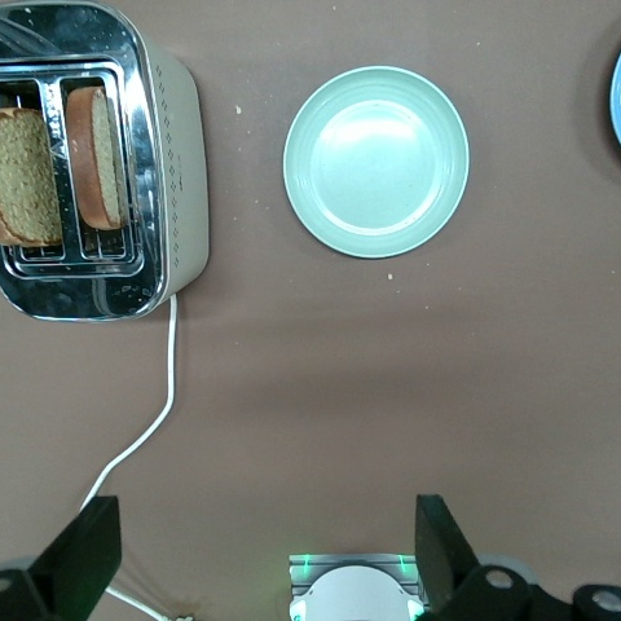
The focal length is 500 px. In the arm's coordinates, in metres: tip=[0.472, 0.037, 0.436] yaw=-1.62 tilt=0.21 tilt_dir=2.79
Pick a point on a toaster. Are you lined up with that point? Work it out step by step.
Toaster: at (22, 52)
Spot straight below the gripper: (316, 262)
Offset right in the picture ~ -0.213 m
Offset up in the picture ~ 0.195 m
Picture right, in the arm's axes = (cos(yaw), sin(yaw)) = (cos(-1.62), sin(-1.62)) = (-0.049, -0.999)
Picture up, in the arm's axes = (-sin(yaw), cos(yaw)) = (0.999, -0.049)
Move = offset right * picture right + offset up * picture up = -0.213 * (-0.049, -0.999) + 0.195 * (0.999, -0.049) = (0.205, 0.203) m
New position = tip + move = (0.472, 0.037) + (0.205, 0.203) = (0.677, 0.240) m
Distance to move = sqrt(0.205**2 + 0.203**2) = 0.289 m
Lined up (within 0.02 m)? 0.289 >= 0.02, so no
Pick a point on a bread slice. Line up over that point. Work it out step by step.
Bread slice: at (5, 142)
Spot straight below the gripper: (316, 262)
Offset right in the picture ~ -0.224 m
Offset up in the picture ~ 0.130 m
Picture right, in the arm's axes = (cos(yaw), sin(yaw)) = (cos(-1.62), sin(-1.62)) = (-0.049, -0.999)
Picture up, in the arm's axes = (-sin(yaw), cos(yaw)) = (0.999, -0.049)
Move = offset right * picture right + offset up * picture up = -0.224 * (-0.049, -0.999) + 0.130 * (0.999, -0.049) = (0.141, 0.217) m
New position = tip + move = (0.472, 0.037) + (0.141, 0.217) = (0.613, 0.254) m
Distance to move = sqrt(0.141**2 + 0.217**2) = 0.259 m
Lined up before moving (within 0.02 m)? 0.259 >= 0.02, so no
